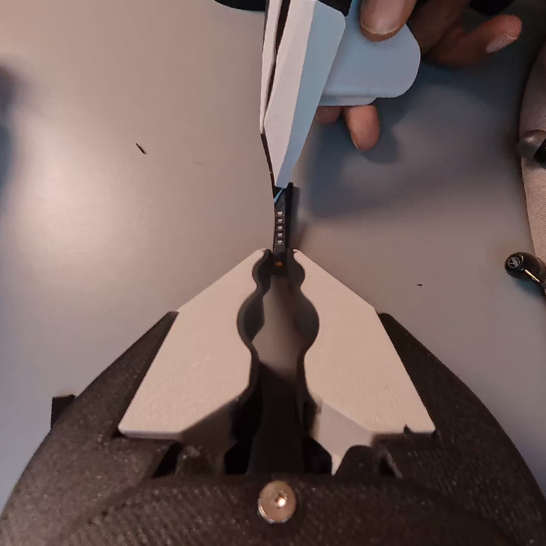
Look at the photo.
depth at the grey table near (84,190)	17.1 centimetres.
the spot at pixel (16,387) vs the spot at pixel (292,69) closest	The spot at pixel (292,69).
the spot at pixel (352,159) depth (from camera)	17.1 centimetres.
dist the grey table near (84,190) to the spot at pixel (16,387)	9.9 centimetres.
